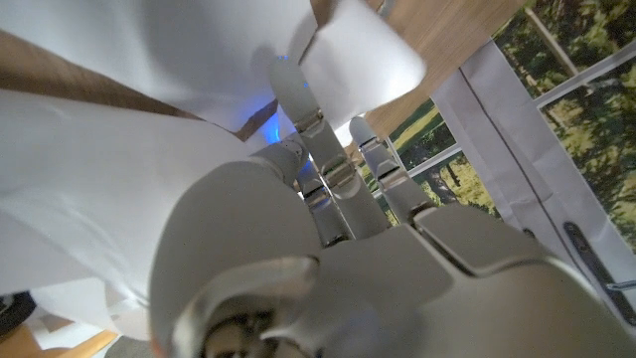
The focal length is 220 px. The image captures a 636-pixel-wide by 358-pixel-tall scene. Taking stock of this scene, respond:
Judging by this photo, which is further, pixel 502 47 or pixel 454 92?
pixel 454 92

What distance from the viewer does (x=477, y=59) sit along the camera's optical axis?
31.6cm

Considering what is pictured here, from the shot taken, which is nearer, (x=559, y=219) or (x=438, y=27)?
(x=438, y=27)

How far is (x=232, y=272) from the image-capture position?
0.045 meters

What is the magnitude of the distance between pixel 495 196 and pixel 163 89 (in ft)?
1.414

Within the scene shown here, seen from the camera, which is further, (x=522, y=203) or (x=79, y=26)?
(x=522, y=203)

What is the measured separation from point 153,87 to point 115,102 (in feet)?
0.054

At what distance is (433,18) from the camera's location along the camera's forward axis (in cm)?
17.9

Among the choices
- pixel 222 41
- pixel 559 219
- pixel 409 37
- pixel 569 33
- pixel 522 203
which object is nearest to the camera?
pixel 222 41

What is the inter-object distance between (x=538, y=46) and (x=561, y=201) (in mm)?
178

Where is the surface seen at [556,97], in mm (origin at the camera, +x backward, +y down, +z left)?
(-264, -94, -291)

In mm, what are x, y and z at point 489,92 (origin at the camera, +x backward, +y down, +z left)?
(-315, -119, -251)

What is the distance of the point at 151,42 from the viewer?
79 mm

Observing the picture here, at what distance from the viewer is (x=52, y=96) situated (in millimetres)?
78

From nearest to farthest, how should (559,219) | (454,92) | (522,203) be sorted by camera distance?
(559,219)
(522,203)
(454,92)

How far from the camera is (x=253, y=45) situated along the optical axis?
10.3 cm

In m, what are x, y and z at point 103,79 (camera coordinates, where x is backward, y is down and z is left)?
(-0.083, -0.036, 0.078)

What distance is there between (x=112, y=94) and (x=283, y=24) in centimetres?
7.7

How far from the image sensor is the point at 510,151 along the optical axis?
31.3 centimetres

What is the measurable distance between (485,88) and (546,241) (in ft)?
0.692

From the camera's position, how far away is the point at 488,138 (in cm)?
33.0

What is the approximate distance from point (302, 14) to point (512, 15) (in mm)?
325

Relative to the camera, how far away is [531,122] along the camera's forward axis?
287 mm
